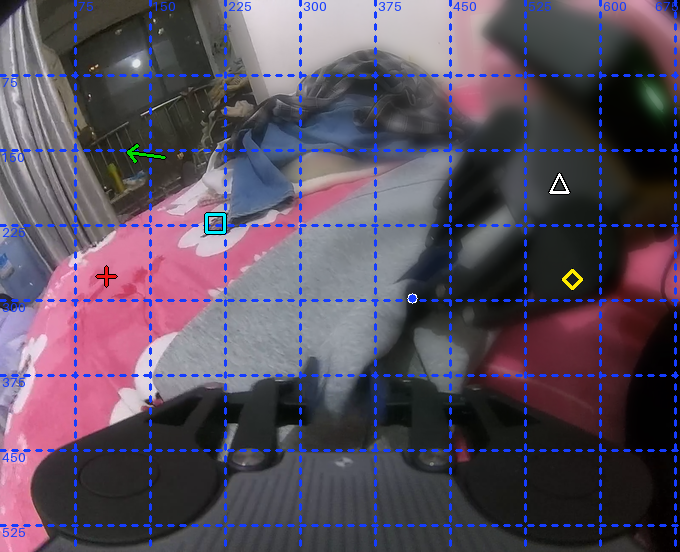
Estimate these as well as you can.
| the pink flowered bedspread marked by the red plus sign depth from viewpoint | 51.9 cm |
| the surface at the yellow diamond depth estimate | 8.7 cm |
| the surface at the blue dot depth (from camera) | 17.1 cm |
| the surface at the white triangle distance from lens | 10.0 cm |
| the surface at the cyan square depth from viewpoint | 54.3 cm |
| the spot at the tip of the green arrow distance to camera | 241.2 cm |
